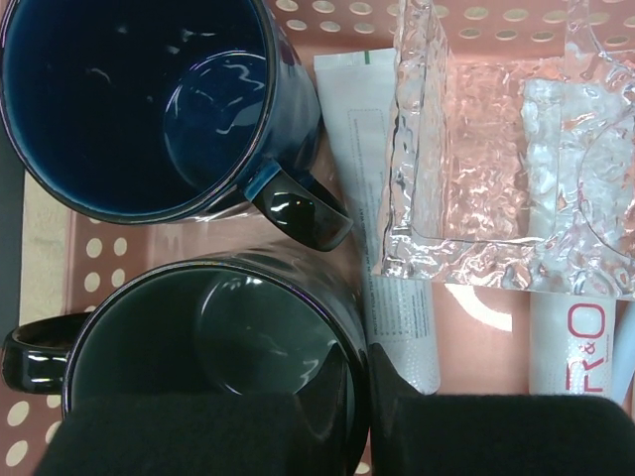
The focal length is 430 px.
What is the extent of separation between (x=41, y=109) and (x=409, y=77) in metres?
0.119

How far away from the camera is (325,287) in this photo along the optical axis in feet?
0.478

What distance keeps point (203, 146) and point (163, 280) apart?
0.102 m

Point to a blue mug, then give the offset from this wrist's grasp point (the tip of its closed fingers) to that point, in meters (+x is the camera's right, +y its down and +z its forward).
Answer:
[136,98], offset (-0.089, -0.096, 0.043)

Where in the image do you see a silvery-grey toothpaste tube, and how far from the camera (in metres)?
[362,149], 0.198 metres

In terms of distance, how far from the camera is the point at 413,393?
9.0 cm

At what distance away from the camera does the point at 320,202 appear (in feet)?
0.445

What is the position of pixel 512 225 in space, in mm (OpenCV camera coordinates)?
(92, -6, 194)

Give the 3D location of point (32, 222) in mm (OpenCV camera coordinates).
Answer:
(-149, -8, 243)

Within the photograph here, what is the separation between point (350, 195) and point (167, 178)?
8.3cm

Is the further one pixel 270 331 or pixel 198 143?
pixel 198 143

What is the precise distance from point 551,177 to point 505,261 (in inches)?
3.57

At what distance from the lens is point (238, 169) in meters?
0.131

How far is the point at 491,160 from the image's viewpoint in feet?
0.641

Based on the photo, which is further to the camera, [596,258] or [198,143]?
[198,143]

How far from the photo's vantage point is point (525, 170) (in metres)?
0.192

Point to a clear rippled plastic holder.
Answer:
(472, 186)

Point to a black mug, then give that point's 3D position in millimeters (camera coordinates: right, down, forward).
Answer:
(204,358), at (-44, 48, 175)

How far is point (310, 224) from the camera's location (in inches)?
5.36

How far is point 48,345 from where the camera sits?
146 millimetres

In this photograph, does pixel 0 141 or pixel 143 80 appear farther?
pixel 143 80
